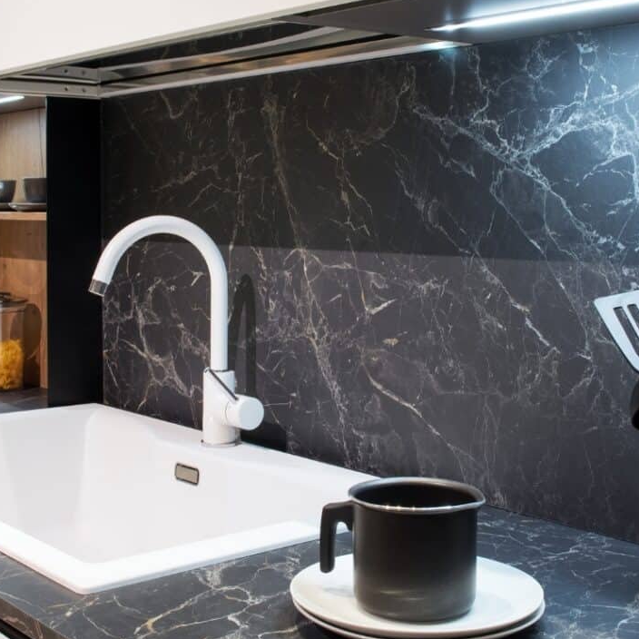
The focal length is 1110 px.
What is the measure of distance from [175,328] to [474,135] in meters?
0.83

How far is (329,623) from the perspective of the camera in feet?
3.36

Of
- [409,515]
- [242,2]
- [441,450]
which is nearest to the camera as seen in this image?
[409,515]

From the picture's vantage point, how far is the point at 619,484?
1.36m

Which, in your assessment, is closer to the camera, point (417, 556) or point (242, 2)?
point (417, 556)

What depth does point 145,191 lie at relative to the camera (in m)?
2.17

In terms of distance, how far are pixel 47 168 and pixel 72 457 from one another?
58 centimetres

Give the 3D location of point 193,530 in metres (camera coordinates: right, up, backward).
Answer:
(-0.21, -0.35, -1.86)

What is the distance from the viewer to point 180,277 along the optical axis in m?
2.10

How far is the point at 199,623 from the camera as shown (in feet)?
3.58

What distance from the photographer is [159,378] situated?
2.16 m

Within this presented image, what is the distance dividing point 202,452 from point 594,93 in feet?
2.90

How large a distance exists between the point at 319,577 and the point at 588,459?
0.44 meters

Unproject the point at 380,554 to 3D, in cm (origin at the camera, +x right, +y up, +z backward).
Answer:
(6, -21, -101)

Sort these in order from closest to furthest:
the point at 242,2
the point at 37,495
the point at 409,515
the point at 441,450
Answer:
the point at 409,515 → the point at 242,2 → the point at 441,450 → the point at 37,495

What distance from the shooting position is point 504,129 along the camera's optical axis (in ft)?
4.79

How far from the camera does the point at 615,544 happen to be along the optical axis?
53.1 inches

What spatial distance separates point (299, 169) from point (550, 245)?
1.73 ft

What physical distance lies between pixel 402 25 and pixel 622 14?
253 mm

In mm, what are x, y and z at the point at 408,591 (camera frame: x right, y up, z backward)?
(81, -248, -1009)

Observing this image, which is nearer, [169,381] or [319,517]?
[319,517]

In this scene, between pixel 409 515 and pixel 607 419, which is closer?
pixel 409 515

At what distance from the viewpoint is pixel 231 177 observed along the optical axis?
1951 mm
